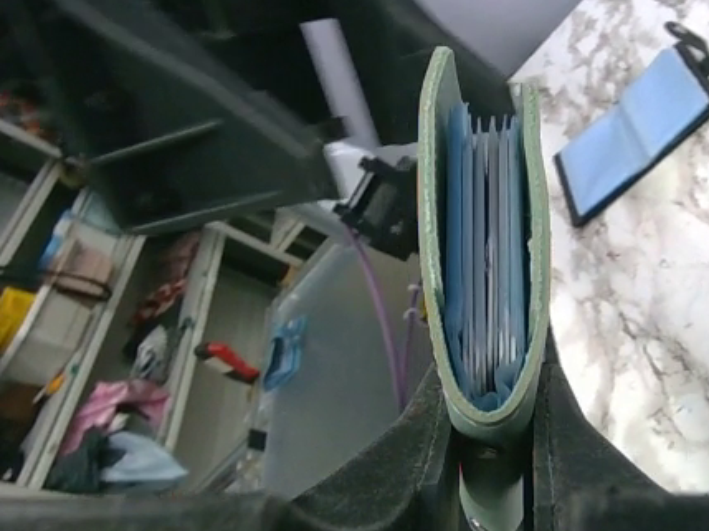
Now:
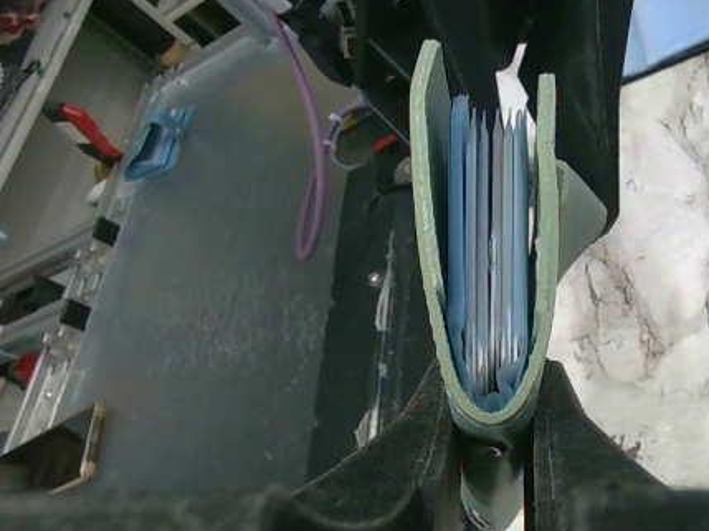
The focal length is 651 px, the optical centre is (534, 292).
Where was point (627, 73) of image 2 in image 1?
[636, 171]
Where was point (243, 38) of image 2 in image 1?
[332, 246]
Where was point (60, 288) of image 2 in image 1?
hidden
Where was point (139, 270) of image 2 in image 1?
[288, 465]
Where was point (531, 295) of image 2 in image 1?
moved
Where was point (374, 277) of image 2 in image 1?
hidden
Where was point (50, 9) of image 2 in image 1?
[192, 272]
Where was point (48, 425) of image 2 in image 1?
out of view
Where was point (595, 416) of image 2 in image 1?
[685, 481]
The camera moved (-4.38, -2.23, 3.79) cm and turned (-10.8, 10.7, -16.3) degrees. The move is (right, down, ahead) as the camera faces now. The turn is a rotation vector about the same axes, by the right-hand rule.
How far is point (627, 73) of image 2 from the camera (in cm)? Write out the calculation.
In image 1: (636, 171)
Lens distortion: small
Without the rotation = (636, 171) rotated by (10.8, -10.7, 16.3) degrees = (566, 60)
Shift in x = 566 - 627 = -61 px
Pixels from centre = 566 - 534 = 32 px
Depth = (focal length * move right - pixels from centre * move ahead) / shift = (651 * (-4.38) - 32 * 3.79) / (-61) = (-2851.38 - 121.28) / (-61) = -2972.66 / (-61) = 48.7 cm
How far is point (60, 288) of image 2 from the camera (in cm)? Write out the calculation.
In image 1: hidden, so can't triangulate
Depth by eye ≈ 81.3 cm
